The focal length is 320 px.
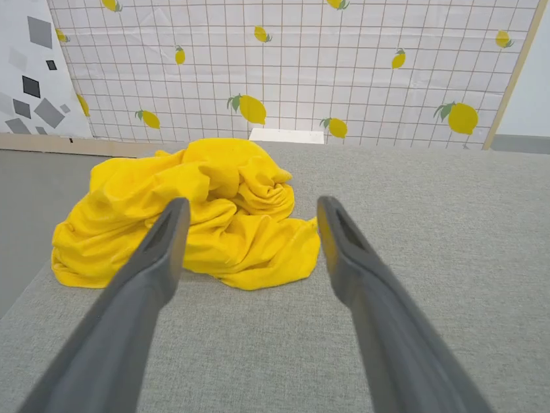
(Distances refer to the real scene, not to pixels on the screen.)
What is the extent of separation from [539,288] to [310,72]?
748 millimetres

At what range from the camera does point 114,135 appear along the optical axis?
1.031 metres

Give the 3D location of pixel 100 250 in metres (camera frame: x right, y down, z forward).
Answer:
(-0.143, 0.036, 0.250)

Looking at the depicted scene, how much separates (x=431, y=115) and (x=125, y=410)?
3.360 ft

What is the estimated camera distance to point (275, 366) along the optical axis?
0.714ft

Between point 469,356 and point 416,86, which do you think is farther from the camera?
point 416,86

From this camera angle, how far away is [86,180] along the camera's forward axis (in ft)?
3.234

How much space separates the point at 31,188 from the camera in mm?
959

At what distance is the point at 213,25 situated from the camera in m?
0.801

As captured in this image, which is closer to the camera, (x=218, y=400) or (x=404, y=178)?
(x=218, y=400)

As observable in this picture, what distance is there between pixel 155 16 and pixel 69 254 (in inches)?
30.68

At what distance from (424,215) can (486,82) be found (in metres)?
0.740

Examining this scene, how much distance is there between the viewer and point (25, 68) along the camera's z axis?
0.891 metres

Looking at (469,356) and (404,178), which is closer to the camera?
(469,356)

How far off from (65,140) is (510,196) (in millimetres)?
1239

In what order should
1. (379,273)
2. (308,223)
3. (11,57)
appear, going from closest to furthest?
1. (379,273)
2. (308,223)
3. (11,57)

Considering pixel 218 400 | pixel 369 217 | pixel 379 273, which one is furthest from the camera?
pixel 369 217

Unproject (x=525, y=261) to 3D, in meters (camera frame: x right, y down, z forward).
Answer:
(0.209, 0.046, 0.287)

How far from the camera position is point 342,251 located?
0.286ft

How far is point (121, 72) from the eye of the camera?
89.0 cm

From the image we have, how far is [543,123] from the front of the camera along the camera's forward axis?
1109 millimetres

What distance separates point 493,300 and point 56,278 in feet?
1.208

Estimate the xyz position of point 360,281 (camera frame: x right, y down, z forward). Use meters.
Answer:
(0.020, 0.018, 0.079)
